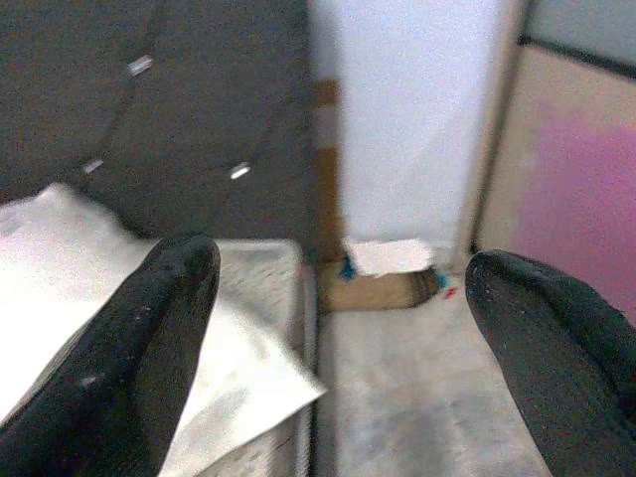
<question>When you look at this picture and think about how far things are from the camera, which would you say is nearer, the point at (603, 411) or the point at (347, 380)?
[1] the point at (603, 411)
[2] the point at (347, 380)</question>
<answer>1</answer>
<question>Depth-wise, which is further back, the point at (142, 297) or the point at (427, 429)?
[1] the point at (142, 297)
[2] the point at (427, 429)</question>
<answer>2</answer>
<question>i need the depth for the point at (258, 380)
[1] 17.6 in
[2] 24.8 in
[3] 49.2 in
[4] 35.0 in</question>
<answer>1</answer>
